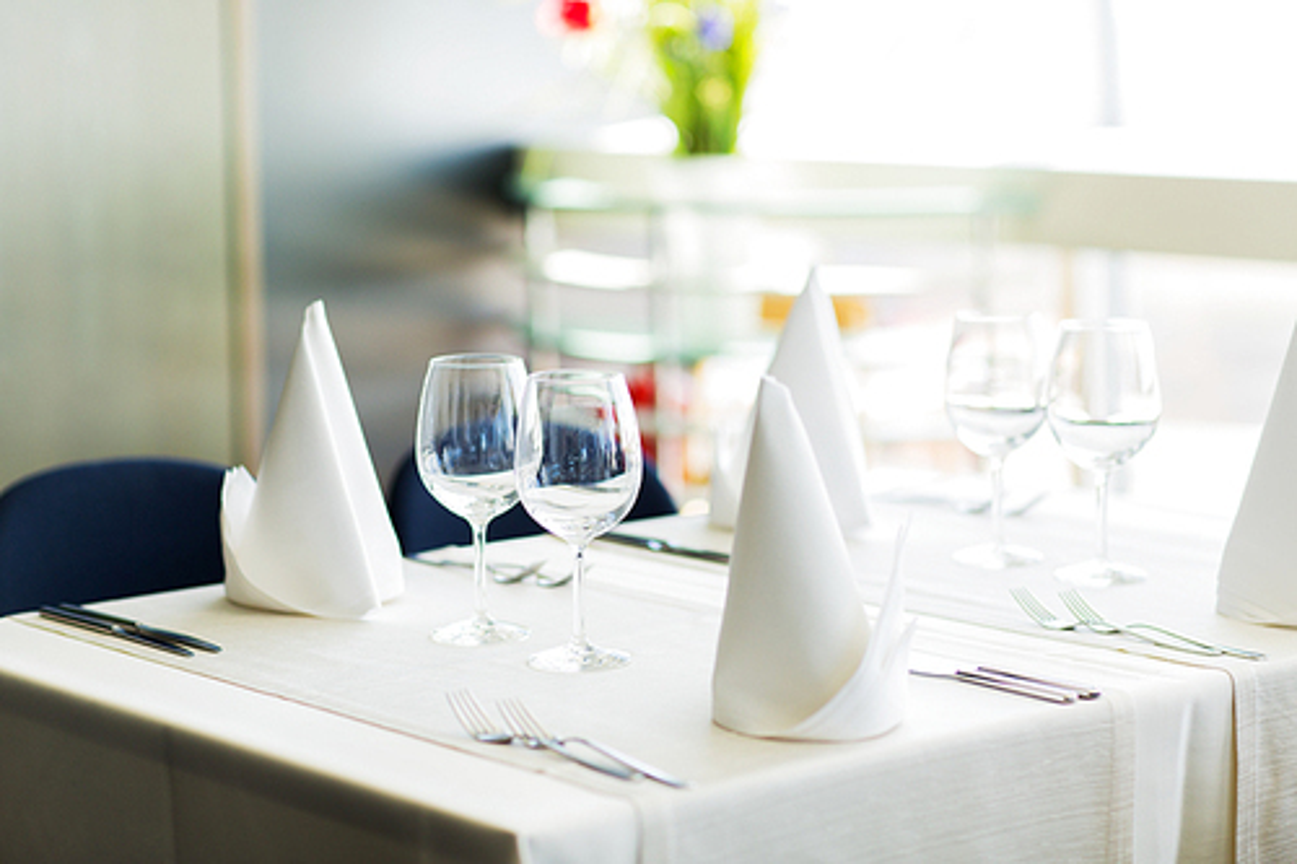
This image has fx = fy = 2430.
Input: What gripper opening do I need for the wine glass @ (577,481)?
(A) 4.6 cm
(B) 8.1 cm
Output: (B) 8.1 cm
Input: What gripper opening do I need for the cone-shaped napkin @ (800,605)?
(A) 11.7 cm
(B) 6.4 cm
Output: (A) 11.7 cm
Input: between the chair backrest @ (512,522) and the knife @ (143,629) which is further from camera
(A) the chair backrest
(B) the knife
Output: (A) the chair backrest
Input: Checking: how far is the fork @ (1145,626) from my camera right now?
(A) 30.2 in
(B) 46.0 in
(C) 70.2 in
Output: (C) 70.2 in
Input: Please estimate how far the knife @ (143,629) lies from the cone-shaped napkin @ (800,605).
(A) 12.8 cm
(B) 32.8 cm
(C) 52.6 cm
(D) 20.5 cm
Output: (C) 52.6 cm
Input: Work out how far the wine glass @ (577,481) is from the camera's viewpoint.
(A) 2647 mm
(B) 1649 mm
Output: (B) 1649 mm
